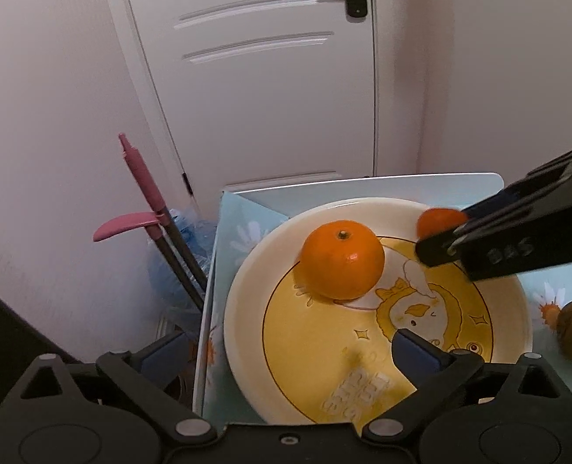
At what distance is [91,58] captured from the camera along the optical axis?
71.4 cm

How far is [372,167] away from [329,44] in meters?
0.536

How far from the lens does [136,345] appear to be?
0.864 metres

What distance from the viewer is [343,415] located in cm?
16.7

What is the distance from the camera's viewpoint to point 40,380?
68 mm

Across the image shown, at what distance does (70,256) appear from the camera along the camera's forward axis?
0.638 m

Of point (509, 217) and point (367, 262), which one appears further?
point (367, 262)

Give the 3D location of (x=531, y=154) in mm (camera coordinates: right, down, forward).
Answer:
(512, -177, 529)

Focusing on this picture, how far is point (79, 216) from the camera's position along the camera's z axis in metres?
0.688

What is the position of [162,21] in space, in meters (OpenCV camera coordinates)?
(-0.398, -0.695, 0.847)

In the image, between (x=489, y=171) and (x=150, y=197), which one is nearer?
(x=150, y=197)

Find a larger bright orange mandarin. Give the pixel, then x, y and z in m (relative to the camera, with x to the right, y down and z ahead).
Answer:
[341,259], at (0.035, 0.018, 0.205)

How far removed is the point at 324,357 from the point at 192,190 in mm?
1234

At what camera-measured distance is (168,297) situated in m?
0.832

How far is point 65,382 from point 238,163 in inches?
48.61

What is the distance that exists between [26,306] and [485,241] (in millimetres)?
694

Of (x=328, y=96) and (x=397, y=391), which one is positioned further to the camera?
(x=328, y=96)

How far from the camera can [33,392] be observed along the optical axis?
64 millimetres
